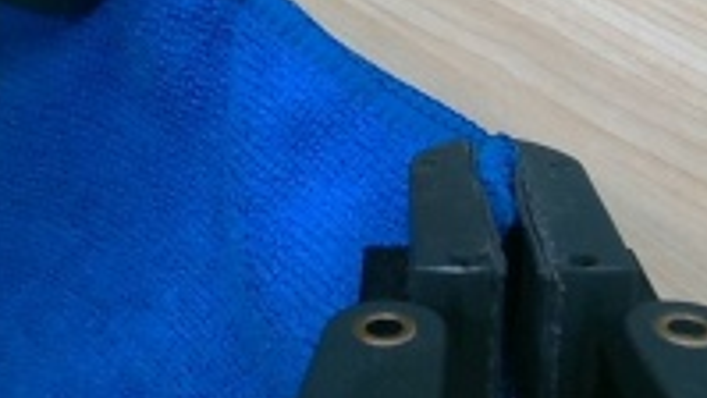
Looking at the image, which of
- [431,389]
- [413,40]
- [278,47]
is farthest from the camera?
[413,40]

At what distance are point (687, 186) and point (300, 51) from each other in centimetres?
16.5

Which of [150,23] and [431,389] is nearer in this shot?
[431,389]

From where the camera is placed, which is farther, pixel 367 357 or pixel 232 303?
pixel 232 303

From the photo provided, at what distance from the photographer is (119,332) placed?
0.493ft

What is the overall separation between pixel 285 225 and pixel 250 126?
2.6 centimetres

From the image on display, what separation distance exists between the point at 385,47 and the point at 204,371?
0.183m

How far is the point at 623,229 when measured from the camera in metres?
0.236

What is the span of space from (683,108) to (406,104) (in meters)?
0.187

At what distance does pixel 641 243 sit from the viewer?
9.19 inches

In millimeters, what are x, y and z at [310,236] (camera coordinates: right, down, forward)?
(-6, 5, 111)

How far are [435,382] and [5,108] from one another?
4.90 inches

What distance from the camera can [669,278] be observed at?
226 millimetres

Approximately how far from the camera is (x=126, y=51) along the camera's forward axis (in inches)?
5.63

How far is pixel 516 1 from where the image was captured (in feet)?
0.975

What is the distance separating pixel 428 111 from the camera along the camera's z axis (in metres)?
0.107

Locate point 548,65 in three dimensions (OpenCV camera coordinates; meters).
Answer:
(0.072, -0.049, 0.278)

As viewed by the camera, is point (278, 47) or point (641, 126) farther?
point (641, 126)

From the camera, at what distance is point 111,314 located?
15.4cm

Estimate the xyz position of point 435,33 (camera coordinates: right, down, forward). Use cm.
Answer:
(3.2, -6.3, 29.1)

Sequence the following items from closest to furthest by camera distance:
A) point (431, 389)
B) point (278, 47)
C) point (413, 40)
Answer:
point (431, 389) < point (278, 47) < point (413, 40)

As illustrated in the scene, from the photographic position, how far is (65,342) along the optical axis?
16.0 centimetres

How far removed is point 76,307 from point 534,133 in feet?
0.531
